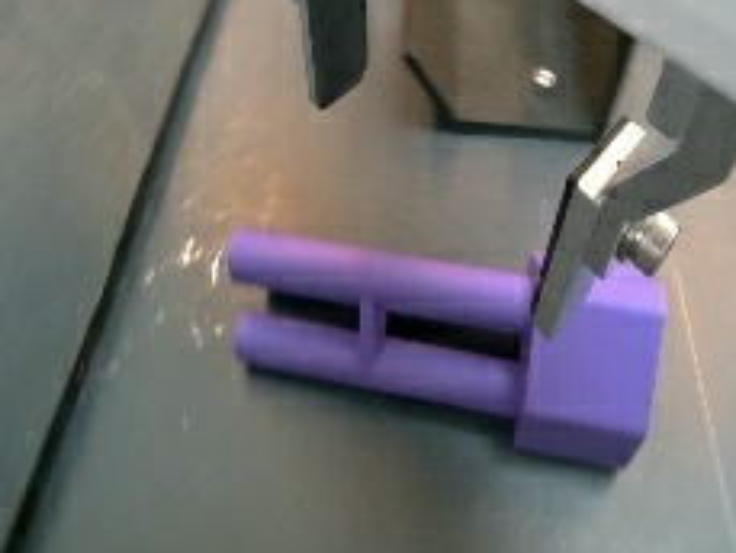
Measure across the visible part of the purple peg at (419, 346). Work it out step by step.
Actual size: about 14.8 cm
Endpoints: (240, 327), (656, 372)
Apparent size = sqrt((656 - 240)^2 + (372 - 327)^2) = 418 px
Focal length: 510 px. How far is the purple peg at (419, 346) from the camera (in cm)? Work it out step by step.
Depth = focal length * actual size / apparent size = 510 * 14.8 / 418 = 18.1 cm
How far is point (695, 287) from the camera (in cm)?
22.3
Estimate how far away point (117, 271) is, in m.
0.222
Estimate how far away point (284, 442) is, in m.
0.191
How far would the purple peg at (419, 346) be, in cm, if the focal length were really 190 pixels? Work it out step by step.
Depth = focal length * actual size / apparent size = 190 * 14.8 / 418 = 6.7 cm
